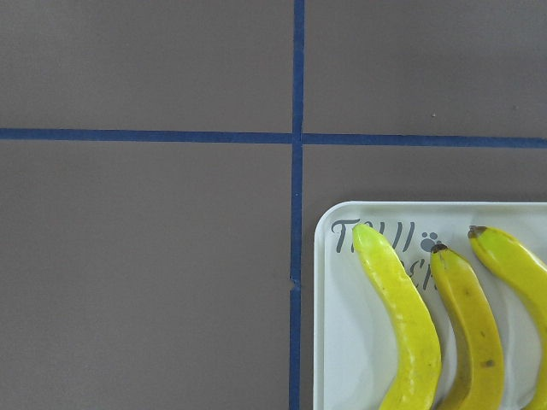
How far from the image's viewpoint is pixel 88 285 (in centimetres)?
36.2

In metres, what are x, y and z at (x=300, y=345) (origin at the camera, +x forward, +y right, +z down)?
(0.372, 0.025, 0.129)

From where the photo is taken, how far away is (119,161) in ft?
1.183

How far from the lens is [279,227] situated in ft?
1.208

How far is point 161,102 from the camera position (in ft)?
1.183

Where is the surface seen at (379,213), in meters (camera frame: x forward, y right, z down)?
(0.370, 0.099, 0.006)

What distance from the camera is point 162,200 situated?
0.363 metres

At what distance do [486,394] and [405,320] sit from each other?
0.097 metres

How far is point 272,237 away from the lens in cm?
36.8

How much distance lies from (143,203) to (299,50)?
200 millimetres

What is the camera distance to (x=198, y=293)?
0.367 meters

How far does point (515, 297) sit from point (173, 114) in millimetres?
367

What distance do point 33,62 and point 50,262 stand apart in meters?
0.180

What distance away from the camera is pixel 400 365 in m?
0.351

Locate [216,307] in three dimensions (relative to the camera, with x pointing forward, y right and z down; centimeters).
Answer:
(36.8, -5.3, 9.2)

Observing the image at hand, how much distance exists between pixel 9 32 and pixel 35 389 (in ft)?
1.067

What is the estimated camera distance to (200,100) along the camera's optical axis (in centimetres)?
36.2

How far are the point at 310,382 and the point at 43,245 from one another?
276 millimetres
